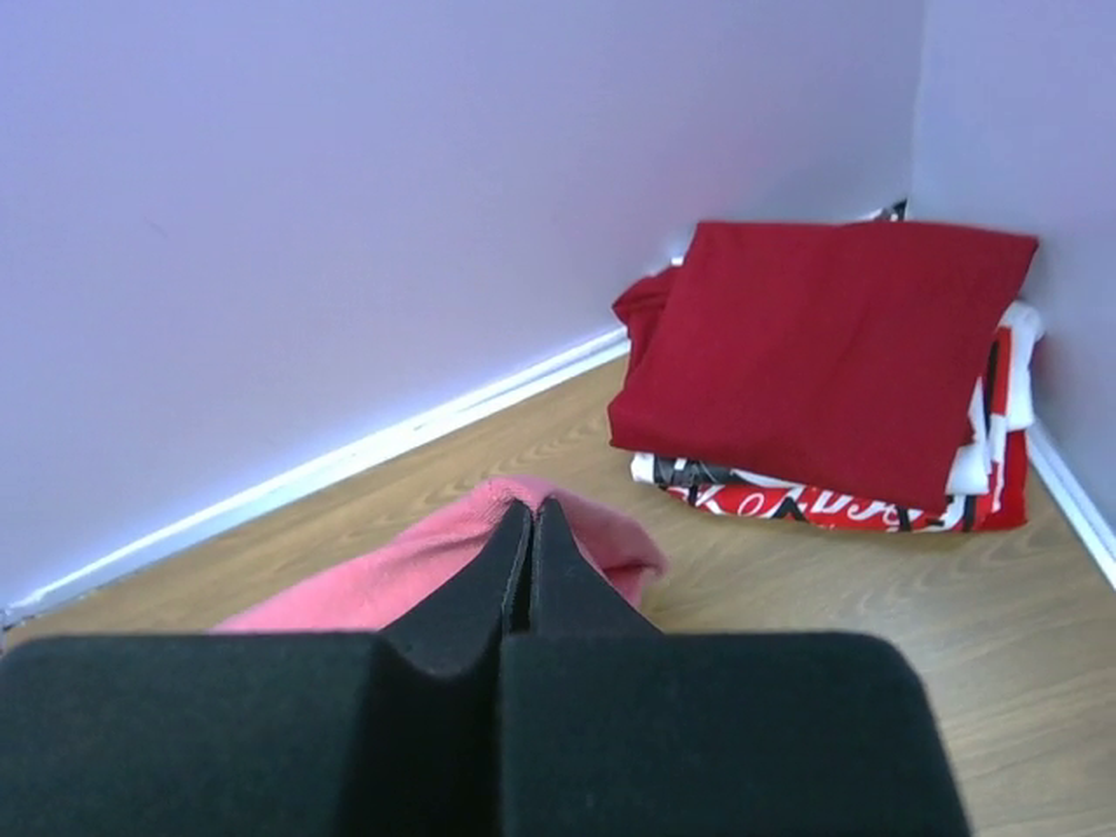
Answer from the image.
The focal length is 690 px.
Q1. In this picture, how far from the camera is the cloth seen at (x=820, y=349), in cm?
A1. 48.9 cm or so.

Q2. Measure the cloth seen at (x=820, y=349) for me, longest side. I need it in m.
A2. Probably 0.289 m.

